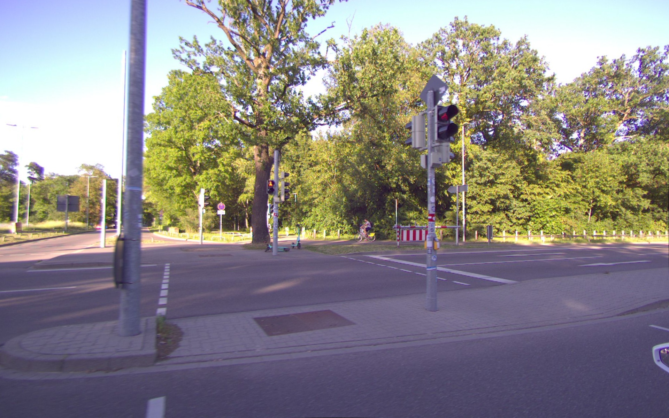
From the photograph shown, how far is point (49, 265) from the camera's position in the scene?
33.0 feet

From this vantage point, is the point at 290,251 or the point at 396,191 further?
the point at 396,191

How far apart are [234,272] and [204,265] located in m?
1.93

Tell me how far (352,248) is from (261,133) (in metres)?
7.14

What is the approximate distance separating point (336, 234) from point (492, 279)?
75.5 feet

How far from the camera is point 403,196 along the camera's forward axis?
30.5 metres

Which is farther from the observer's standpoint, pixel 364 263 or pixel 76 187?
pixel 76 187

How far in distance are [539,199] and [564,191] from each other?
349 centimetres

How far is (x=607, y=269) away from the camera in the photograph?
10739 millimetres

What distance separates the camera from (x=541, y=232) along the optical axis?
97.7 ft

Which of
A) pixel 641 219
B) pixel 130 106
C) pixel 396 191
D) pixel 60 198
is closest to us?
pixel 130 106

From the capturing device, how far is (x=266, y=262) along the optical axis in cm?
1130

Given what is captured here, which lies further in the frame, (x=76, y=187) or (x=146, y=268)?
(x=76, y=187)

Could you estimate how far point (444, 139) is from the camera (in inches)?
212

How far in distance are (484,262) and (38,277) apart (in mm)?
12721

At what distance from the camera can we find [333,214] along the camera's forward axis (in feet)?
113

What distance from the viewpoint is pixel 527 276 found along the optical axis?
896 centimetres

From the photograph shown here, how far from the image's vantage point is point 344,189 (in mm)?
32621

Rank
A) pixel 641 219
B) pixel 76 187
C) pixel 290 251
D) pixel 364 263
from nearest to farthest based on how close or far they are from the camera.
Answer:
1. pixel 364 263
2. pixel 290 251
3. pixel 641 219
4. pixel 76 187

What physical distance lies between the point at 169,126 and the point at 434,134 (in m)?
44.4

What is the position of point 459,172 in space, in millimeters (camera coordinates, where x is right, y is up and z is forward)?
(12581, 3840, 35282)

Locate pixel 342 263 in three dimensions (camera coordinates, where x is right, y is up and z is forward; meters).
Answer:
(0.19, -1.62, 11.26)

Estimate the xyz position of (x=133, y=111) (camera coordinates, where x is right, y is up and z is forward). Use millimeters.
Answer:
(-2331, 1095, 3924)
